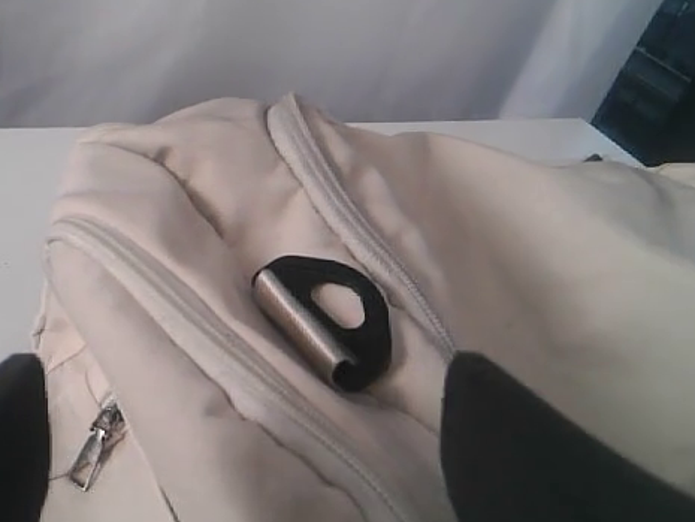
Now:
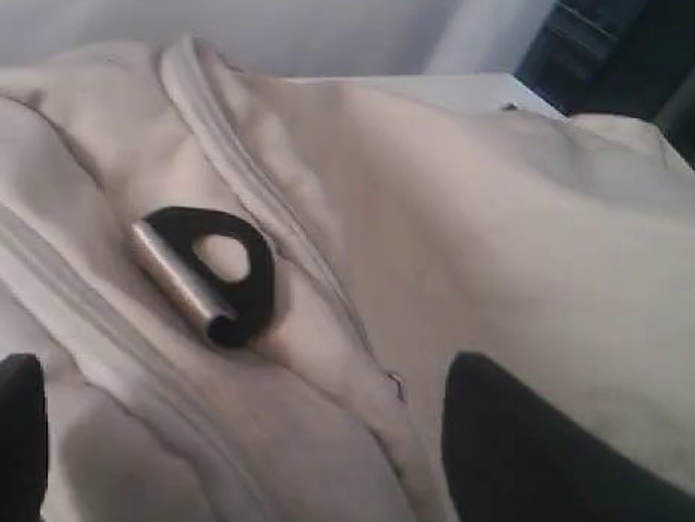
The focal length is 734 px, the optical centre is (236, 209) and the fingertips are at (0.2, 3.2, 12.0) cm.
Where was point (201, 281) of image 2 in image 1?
[322, 328]
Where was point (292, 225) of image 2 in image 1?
[399, 274]
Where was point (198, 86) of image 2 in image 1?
[305, 141]
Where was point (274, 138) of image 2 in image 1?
[376, 191]
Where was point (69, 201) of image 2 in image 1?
[200, 249]
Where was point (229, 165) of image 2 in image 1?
[338, 217]
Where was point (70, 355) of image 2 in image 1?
[224, 391]
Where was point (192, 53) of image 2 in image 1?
[297, 110]
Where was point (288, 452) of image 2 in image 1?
[423, 490]
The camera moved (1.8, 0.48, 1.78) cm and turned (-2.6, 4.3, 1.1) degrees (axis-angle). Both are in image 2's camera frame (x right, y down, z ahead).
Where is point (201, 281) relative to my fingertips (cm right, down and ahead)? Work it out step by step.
Same point in image 1: (322, 328)
Lens distortion: small
With the camera's turn undone = (322, 328) rotated by (2.6, -4.3, -1.1) degrees = (268, 292)
Disparity in x = 268 - 201 = 67 px
Pixels from centre = 268 - 236 = 32 px
Depth = (focal length * move right - pixels from centre * move ahead) / disparity = (734 * 1.8 - 32 * 1.78) / 67 = (1321.2 - 56.96) / 67 = 1264.24 / 67 = 18.9 cm
Right of the camera = (x - centre x) * depth / focal length = (201 - 236) * 18.9 / 734 = -0.9 cm
Down from the camera = (y - centre y) * depth / focal length = (281 - 209) * 18.9 / 734 = 1.9 cm
Offset = (right, down, depth) - fingertips = (-0.9, 1.9, 18.9) - (0.2, 3.2, 12.0) = (-1.1, -1.3, 6.9) cm
Would closing now pinch that exact spot? no
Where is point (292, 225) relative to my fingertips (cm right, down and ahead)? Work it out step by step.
Same point in image 1: (399, 274)
Lens distortion: small
With the camera's turn undone = (399, 274) rotated by (2.6, -4.3, -1.1) degrees = (343, 237)
Disparity in x = 343 - 292 = 51 px
Pixels from centre = 343 - 236 = 107 px
Depth = (focal length * move right - pixels from centre * move ahead) / disparity = (734 * 1.8 - 107 * 1.78) / 51 = (1321.2 - 190.46) / 51 = 1130.74 / 51 = 22.2 cm
Right of the camera = (x - centre x) * depth / focal length = (292 - 236) * 22.2 / 734 = 1.7 cm
Down from the camera = (y - centre y) * depth / focal length = (225 - 209) * 22.2 / 734 = 0.5 cm
Offset = (right, down, depth) - fingertips = (1.7, 0.5, 22.2) - (0.2, 3.2, 12.0) = (1.5, -2.7, 10.2) cm
Would closing now pinch that exact spot? no
